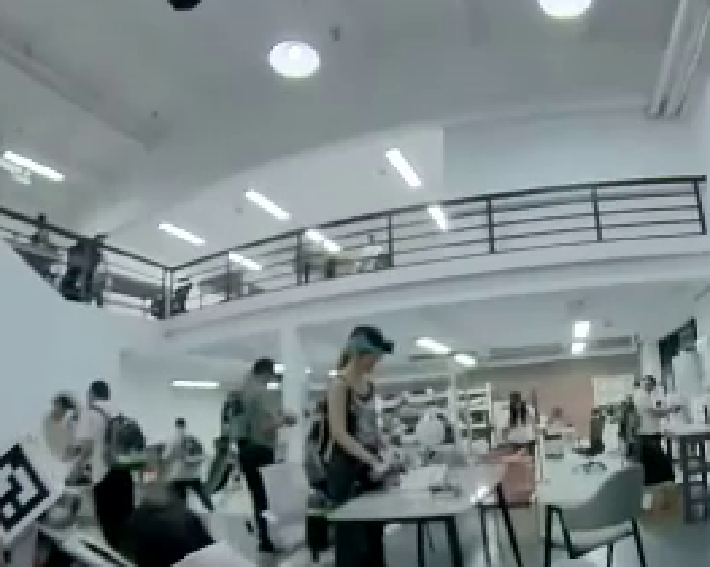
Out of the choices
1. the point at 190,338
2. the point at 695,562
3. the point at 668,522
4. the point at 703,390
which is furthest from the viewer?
the point at 190,338

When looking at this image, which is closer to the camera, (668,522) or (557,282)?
(668,522)

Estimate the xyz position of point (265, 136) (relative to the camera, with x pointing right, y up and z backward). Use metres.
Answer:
(-1.424, 2.223, -6.802)

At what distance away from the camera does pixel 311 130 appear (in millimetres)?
6448

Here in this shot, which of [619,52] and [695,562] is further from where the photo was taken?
[619,52]

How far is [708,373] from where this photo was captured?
330.0 centimetres

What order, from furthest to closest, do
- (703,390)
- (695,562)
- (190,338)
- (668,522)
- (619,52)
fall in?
(190,338) → (619,52) → (703,390) → (668,522) → (695,562)

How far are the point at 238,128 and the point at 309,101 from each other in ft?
4.137

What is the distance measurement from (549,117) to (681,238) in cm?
253.9

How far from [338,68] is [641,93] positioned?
4.172m

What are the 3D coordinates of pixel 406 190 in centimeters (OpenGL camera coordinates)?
(80.3, 158.4, -722.5)

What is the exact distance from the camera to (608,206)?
4.507 metres

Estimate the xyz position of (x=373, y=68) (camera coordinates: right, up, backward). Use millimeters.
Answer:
(87, 3021, -5970)

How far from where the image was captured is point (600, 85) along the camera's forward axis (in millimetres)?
4680

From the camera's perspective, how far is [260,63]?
247.11 inches

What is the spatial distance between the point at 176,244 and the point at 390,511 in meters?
9.124

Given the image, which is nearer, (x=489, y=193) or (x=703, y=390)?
(x=703, y=390)

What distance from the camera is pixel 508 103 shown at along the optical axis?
515.6 cm

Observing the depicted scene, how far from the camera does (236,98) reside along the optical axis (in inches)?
268.16

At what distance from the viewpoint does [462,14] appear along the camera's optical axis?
501.3 cm

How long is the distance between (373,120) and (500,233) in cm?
244.8

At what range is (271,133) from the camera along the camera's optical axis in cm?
675.0

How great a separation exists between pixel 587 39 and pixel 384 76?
9.060 feet
